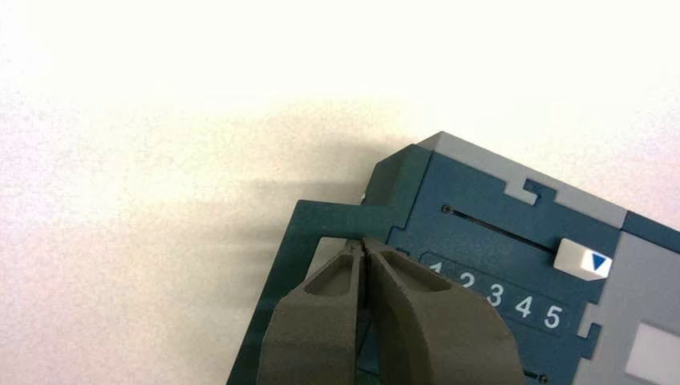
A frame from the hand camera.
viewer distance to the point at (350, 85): 0.25 meters
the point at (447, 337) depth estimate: 0.07 meters
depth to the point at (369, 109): 0.25 meters
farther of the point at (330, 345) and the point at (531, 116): the point at (531, 116)
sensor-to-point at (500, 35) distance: 0.27 meters
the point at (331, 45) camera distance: 0.25 meters
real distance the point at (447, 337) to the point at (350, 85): 0.21 meters
